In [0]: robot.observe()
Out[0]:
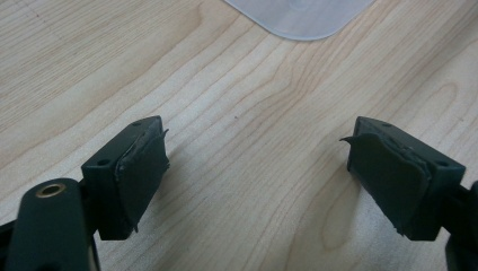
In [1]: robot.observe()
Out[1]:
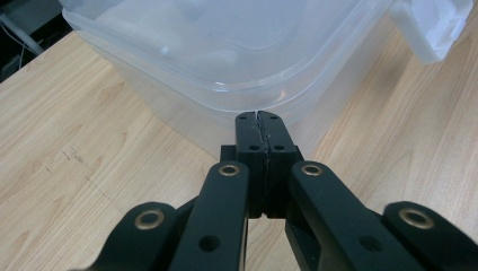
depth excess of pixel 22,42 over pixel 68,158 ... 103.9 centimeters.
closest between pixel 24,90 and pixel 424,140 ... Pixel 424,140.
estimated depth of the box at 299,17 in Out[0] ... 13.8 centimeters.
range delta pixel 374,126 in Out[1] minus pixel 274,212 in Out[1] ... 11.1 centimeters.
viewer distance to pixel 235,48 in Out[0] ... 12.9 centimeters.
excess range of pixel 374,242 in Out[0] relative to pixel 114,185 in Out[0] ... 2.9 centimeters.
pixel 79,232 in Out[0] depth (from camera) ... 4.9 centimeters.
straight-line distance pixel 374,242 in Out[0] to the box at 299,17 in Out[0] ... 11.8 centimeters.
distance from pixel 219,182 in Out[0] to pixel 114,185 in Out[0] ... 4.5 centimeters.
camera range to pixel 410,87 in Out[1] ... 21.5 centimeters.
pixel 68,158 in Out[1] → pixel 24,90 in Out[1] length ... 15.6 centimeters.
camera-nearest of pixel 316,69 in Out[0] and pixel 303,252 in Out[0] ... Pixel 303,252 in Out[0].
